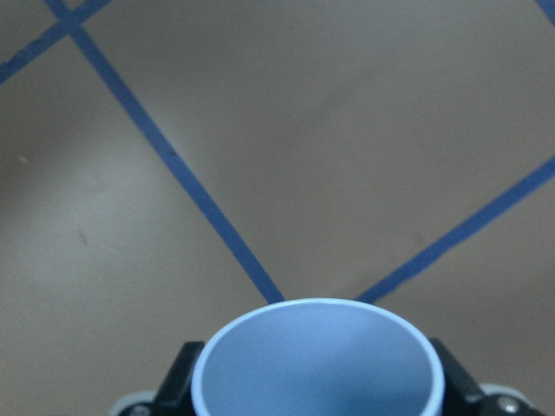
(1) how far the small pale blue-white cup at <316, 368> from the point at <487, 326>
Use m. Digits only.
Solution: 0.152
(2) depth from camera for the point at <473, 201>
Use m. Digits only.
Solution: 0.244
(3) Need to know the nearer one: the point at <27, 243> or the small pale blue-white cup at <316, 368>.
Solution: small pale blue-white cup at <316, 368>
